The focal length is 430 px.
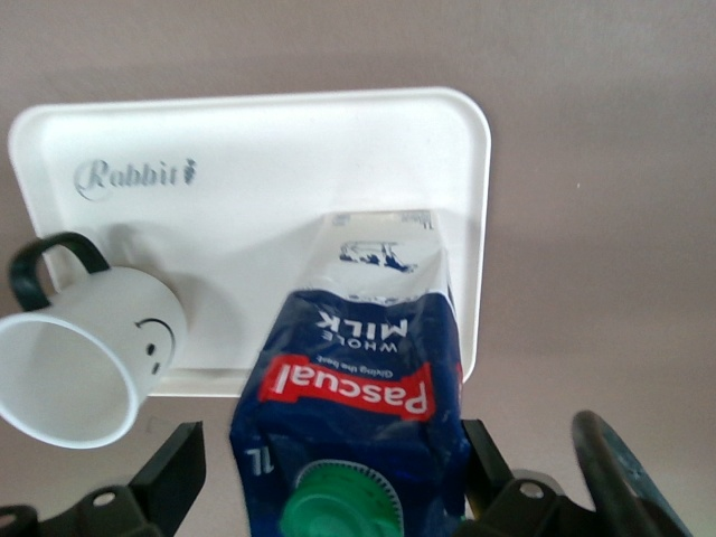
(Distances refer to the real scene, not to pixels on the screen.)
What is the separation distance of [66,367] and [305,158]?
0.21 m

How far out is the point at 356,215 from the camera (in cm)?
28.8

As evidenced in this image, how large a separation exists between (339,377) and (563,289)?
0.746 feet

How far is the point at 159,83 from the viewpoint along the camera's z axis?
273 millimetres

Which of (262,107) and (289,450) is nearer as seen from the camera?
(289,450)

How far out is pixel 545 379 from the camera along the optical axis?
0.34m

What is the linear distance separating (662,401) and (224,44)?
0.41 m

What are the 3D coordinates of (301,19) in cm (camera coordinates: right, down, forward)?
(-3.5, -14.9, 25.5)

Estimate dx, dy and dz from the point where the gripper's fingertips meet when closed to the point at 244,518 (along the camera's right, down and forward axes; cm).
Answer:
(-10.2, 18.1, 25.2)

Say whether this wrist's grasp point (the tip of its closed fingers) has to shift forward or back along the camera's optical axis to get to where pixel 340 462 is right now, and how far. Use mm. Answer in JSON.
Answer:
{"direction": "back", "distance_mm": 42}

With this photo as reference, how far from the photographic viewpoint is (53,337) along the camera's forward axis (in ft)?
0.91

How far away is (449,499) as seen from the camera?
122mm

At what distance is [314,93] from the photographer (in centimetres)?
26.9

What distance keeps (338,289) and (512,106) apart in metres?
0.17

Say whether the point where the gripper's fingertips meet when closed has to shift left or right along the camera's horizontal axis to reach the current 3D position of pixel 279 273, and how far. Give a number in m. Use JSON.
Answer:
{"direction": "left", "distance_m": 0.048}

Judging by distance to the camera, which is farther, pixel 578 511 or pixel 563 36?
pixel 563 36

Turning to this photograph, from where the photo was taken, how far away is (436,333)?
16.3 centimetres

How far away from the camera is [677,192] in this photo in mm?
279

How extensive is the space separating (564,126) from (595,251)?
89 mm

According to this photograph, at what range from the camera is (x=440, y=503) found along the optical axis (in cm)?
12.2

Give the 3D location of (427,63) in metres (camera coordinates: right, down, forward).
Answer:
(0.040, -0.125, 0.259)

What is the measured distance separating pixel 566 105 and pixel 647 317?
0.546 feet

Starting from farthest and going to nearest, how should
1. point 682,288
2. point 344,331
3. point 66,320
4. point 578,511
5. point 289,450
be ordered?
point 682,288 → point 66,320 → point 344,331 → point 289,450 → point 578,511

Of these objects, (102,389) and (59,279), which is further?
(59,279)

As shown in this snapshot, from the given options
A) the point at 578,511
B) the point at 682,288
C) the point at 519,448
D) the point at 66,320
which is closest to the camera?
the point at 578,511

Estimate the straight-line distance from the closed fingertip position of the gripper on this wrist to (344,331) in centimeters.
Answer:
3.7

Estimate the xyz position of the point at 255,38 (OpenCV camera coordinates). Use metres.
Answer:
(-0.064, -0.140, 0.260)
